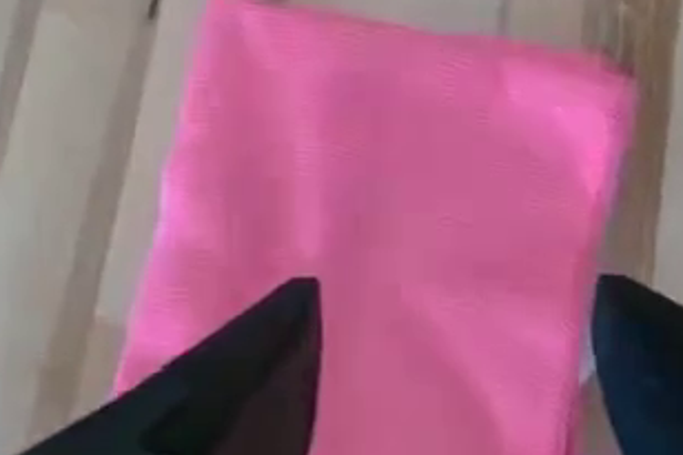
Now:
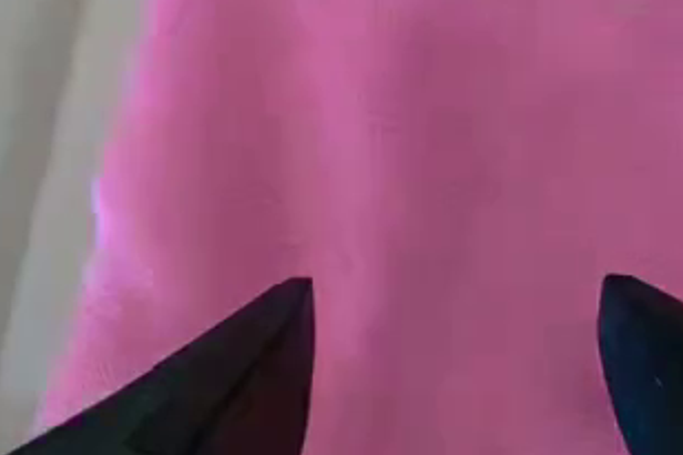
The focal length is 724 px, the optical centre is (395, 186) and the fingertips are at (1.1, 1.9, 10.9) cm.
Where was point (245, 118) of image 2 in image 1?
[248, 143]
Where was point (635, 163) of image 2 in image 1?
[461, 147]
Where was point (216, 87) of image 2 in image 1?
[230, 127]
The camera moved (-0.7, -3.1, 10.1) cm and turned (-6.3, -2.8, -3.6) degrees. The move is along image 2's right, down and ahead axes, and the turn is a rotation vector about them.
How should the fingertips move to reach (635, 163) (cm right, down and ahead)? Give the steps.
Match in image 1: (461, 147)
Lens distortion: small
Without the rotation = (461, 147) rotated by (6.3, 2.8, 3.6) degrees = (503, 71)
Disparity in x = 503 - 635 = -132 px
Pixels from centre = 503 - 395 = 108 px
Depth = (focal length × move right - pixels from centre × move ahead) / disparity = (724 × (-0.7) - 108 × 10.1) / (-132) = (-506.8 - 1090.8) / (-132) = -1597.6 / (-132) = 12.1 cm
Right of the camera = (x - centre x) × depth / focal length = (635 - 395) × 12.1 / 724 = 4.0 cm
Down from the camera = (y - centre y) × depth / focal length = (163 - 186) × 12.1 / 724 = -0.4 cm
Offset = (right, down, depth) - fingertips = (4.0, -0.4, 12.1) - (1.1, 1.9, 10.9) = (2.9, -2.3, 1.2) cm
Between the fingers? no
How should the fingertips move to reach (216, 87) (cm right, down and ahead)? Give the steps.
Match in image 1: (230, 127)
Lens distortion: small
Without the rotation = (230, 127) rotated by (6.3, 2.8, 3.6) degrees = (271, 38)
Disparity in x = 271 - 216 = 55 px
Pixels from centre = 271 - 395 = -124 px
Depth = (focal length × move right - pixels from centre × move ahead) / disparity = (724 × (-0.7) - (-124) × 10.1) / 55 = (-506.8 - (-1252.4)) / 55 = 745.6 / 55 = 13.6 cm
Right of the camera = (x - centre x) × depth / focal length = (216 - 395) × 13.6 / 724 = -3.4 cm
Down from the camera = (y - centre y) × depth / focal length = (87 - 186) × 13.6 / 724 = -1.9 cm
Offset = (right, down, depth) - fingertips = (-3.4, -1.9, 13.6) - (1.1, 1.9, 10.9) = (-4.5, -3.8, 2.7) cm
Between the fingers? no
